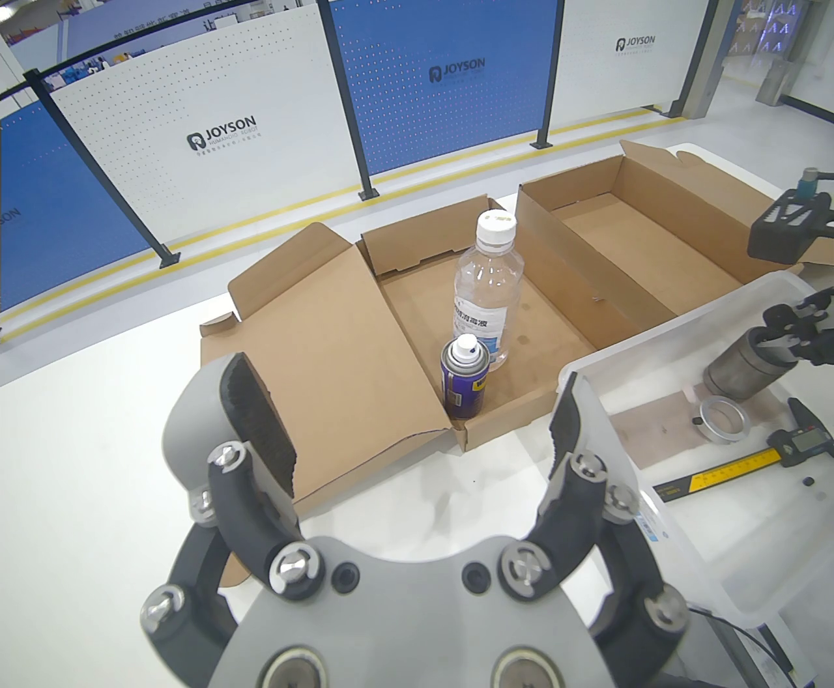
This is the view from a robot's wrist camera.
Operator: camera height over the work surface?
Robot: 12.9 in.
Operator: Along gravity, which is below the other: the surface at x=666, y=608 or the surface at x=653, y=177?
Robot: The surface at x=653, y=177.
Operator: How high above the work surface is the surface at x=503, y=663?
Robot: 10.2 in.
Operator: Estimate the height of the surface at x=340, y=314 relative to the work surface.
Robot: 2.0 in.
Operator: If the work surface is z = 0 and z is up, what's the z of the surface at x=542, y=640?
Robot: 10.1 in.
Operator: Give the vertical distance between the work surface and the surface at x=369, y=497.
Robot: 0.0 in.
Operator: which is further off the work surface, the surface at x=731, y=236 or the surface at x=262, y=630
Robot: The surface at x=262, y=630.
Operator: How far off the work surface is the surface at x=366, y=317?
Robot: 2.3 in.
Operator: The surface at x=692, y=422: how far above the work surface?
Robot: 0.0 in.
